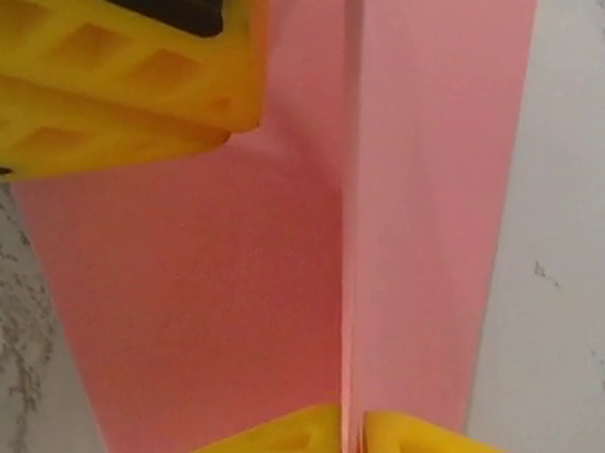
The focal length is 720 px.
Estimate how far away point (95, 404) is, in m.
0.118
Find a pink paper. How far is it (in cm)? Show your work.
Location: (194, 270)
Endpoints: (17, 187), (339, 187)
Apparent span = 339 - 17 = 322 px
Actual span: about 6.2 cm
Distance = focal length * actual span / apparent span = 720 * 6.2 / 322 = 13.9 cm
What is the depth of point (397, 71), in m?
0.161
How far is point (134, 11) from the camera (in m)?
0.074
